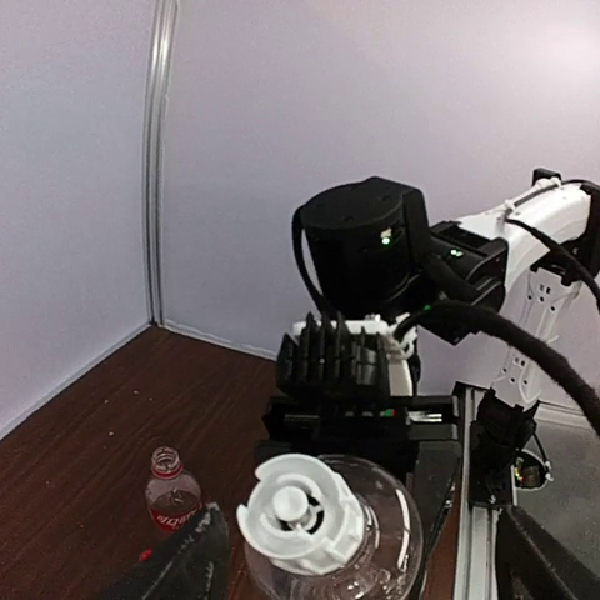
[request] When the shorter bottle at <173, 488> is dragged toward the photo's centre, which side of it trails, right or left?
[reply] Left
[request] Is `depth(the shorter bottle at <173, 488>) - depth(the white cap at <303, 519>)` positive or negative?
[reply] Positive
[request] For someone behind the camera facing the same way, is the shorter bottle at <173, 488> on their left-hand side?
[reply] Yes
